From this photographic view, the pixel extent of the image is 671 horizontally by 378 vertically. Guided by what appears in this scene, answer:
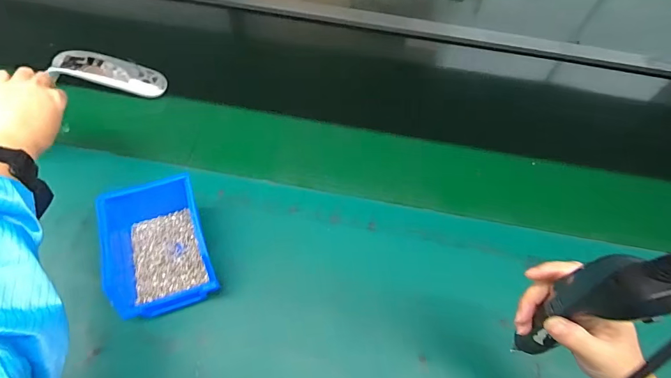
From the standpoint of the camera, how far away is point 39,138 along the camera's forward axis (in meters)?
0.393

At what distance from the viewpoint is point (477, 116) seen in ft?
2.820

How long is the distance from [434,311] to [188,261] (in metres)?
0.314

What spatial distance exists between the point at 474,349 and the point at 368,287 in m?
0.150

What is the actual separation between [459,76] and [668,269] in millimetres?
750

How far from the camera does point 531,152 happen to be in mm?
742

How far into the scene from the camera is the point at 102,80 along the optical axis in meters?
0.582

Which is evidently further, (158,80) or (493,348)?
(158,80)

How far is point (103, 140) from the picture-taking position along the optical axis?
533mm

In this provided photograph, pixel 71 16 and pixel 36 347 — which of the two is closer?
pixel 36 347

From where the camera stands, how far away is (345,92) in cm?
111.4

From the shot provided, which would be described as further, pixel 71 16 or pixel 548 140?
pixel 71 16

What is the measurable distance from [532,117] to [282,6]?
0.692 m

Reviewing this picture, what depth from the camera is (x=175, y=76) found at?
3.399 feet

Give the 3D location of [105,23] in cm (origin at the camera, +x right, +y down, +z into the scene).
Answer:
(-55.0, -39.3, 89.0)

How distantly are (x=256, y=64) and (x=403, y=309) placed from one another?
91.0 cm

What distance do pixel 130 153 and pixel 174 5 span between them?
0.602 m

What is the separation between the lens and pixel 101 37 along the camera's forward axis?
0.891m

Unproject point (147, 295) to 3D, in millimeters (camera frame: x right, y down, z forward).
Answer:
(-216, 123, 416)

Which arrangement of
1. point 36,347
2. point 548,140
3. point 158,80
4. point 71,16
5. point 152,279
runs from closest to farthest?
point 36,347
point 152,279
point 158,80
point 548,140
point 71,16

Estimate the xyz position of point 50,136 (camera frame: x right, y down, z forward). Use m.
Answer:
(-0.315, -0.057, 0.406)

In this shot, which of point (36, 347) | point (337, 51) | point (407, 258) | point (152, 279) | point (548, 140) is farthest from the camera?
point (337, 51)

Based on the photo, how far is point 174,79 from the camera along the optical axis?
3.407 ft
